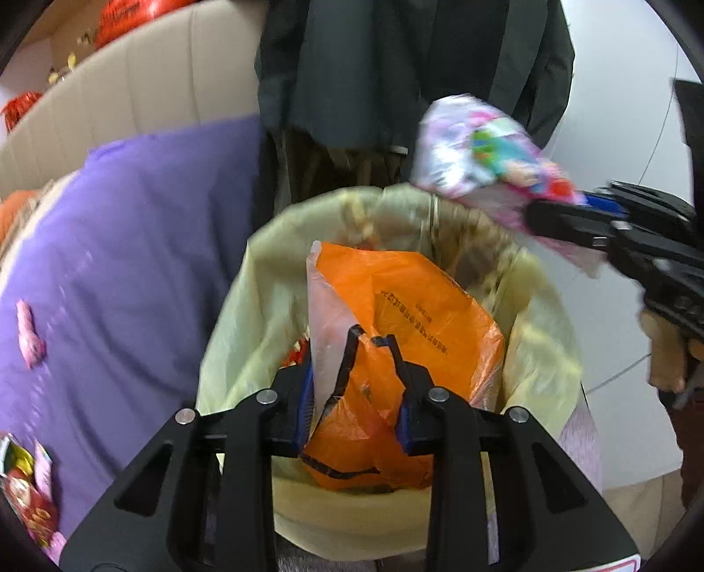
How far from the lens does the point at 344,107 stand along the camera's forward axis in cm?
37.0

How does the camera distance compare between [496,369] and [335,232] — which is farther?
[335,232]

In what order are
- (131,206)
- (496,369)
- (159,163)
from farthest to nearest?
(159,163) → (131,206) → (496,369)

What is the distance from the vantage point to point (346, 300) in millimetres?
106

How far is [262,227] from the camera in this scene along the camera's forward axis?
32.8 cm

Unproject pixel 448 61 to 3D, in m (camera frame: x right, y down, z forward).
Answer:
(0.148, -0.326, 0.279)

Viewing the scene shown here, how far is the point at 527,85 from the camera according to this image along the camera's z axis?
0.295 meters

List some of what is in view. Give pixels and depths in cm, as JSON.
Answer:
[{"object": "purple bedspread", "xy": [132, 247], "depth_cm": 23.2}, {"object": "yellow-lined bin", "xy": [247, 335], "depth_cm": 14.1}]

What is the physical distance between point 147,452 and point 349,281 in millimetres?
99

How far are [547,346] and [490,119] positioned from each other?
4.78 inches

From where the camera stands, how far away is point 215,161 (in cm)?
33.6

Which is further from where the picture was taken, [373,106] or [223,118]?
[223,118]

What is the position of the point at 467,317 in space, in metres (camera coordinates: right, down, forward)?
(0.072, 0.022, 0.150)

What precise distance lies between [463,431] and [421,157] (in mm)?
95

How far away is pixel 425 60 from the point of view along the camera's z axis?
0.300 m

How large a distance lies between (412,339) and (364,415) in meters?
0.058

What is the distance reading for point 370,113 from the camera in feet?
1.253

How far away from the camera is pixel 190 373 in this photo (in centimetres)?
16.8
